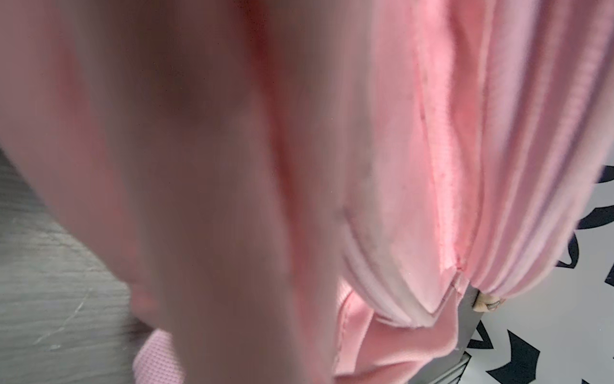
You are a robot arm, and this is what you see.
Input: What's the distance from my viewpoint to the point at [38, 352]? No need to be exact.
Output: ~111 millimeters
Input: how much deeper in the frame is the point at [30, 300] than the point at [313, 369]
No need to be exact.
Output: ~24 millimeters
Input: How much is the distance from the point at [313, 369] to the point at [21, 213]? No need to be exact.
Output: ~95 millimeters
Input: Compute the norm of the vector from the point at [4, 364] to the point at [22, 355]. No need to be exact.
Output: ~5 millimeters
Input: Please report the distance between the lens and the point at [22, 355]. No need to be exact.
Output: ~108 millimeters
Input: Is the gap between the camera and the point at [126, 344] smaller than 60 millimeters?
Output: no
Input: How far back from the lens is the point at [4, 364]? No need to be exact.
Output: ~105 millimeters
